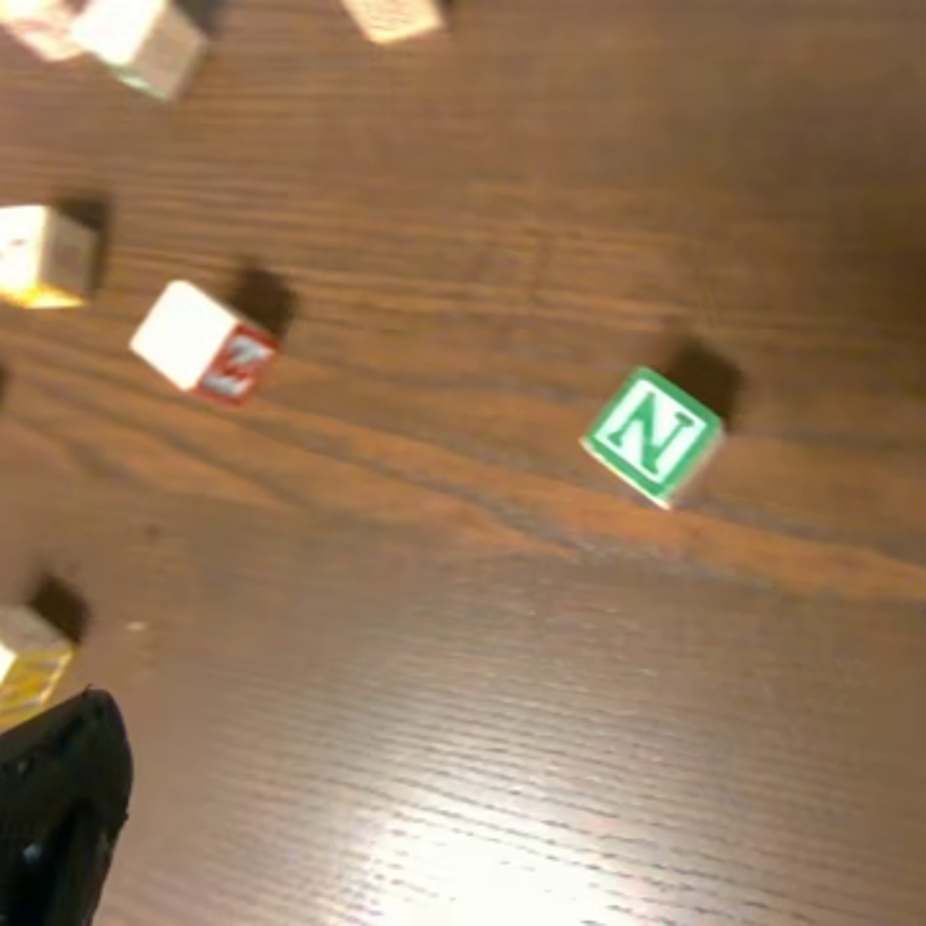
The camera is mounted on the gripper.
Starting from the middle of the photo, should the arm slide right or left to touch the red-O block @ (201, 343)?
left
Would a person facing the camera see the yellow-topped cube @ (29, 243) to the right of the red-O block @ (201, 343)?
yes
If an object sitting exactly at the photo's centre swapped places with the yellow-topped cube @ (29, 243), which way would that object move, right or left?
left
